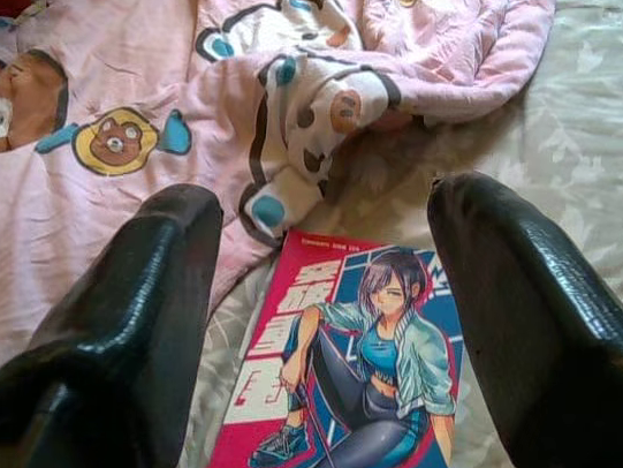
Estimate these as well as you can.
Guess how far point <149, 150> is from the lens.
~39.8cm
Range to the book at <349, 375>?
~30.1cm
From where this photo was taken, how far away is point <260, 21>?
~54.0cm
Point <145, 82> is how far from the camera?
~50.3cm
